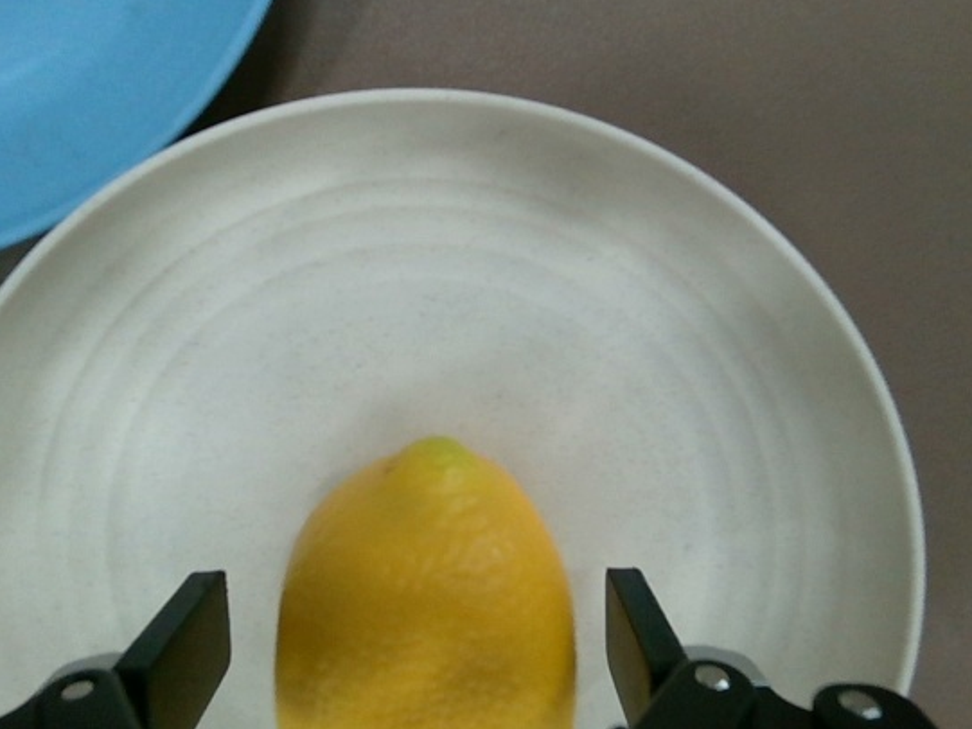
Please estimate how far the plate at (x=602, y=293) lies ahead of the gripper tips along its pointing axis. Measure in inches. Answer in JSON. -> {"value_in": 0.2}
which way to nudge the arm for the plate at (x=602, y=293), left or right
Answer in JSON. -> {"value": "right"}
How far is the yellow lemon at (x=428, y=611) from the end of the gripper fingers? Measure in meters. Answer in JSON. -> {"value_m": 0.040}
